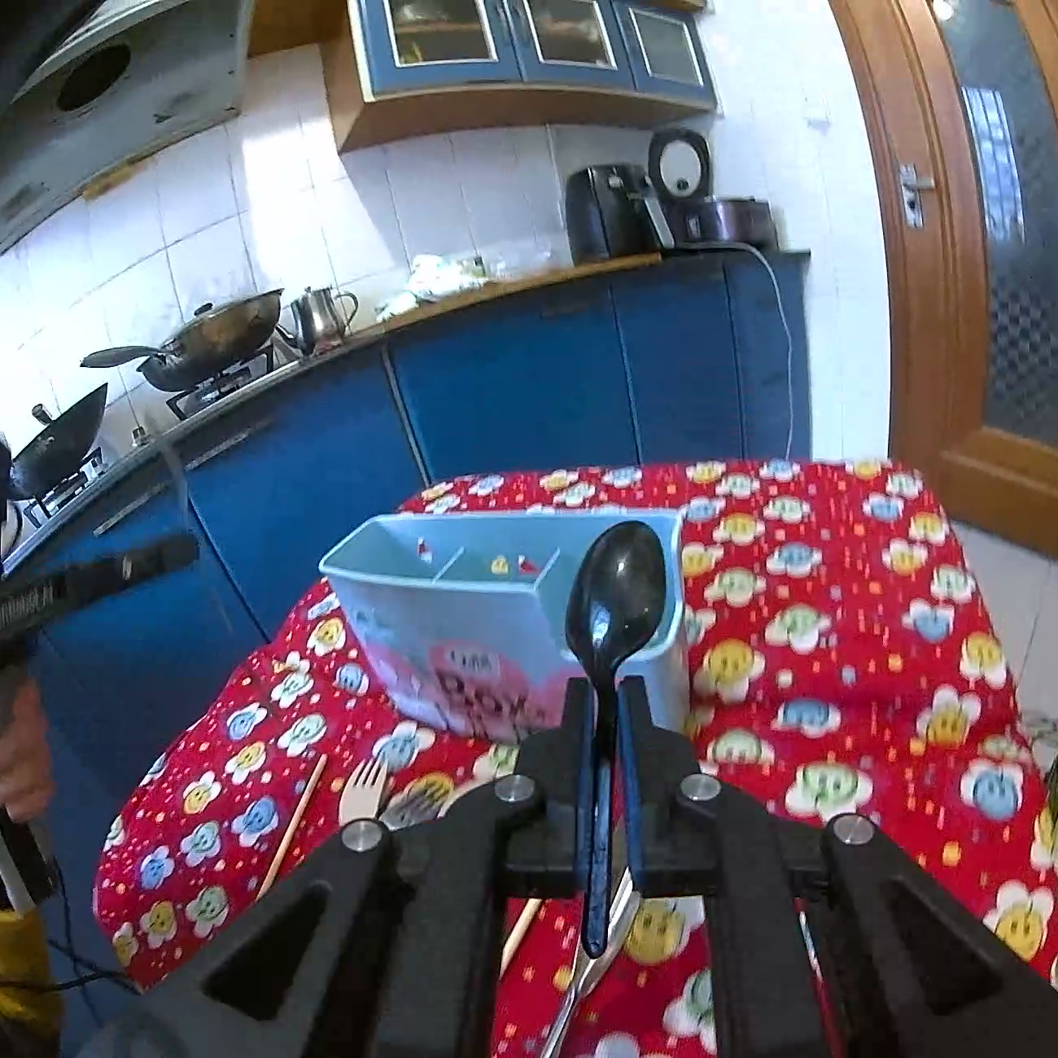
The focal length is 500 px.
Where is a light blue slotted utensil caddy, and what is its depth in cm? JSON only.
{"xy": [456, 604], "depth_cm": 21.1}
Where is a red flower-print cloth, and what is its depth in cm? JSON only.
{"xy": [850, 670], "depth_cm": 25.2}
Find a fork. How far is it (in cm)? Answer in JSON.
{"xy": [365, 788], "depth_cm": 23.1}
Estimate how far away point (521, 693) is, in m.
0.235
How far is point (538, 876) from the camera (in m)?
0.065
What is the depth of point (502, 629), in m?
0.212
